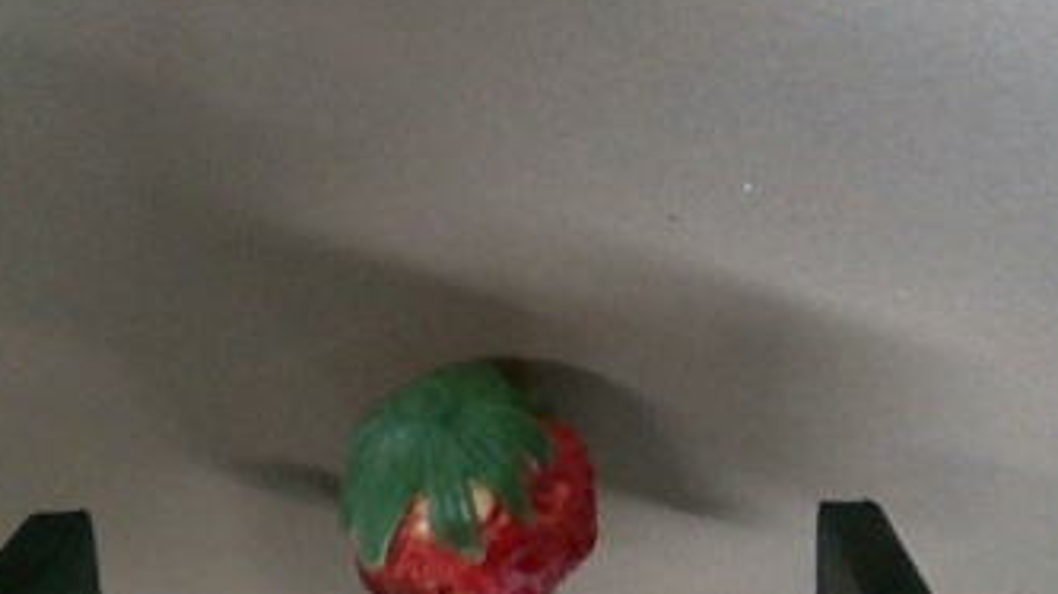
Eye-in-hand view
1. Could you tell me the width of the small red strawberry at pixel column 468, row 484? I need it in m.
About 0.031 meters
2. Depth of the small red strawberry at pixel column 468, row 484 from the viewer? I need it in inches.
About 5.7 inches
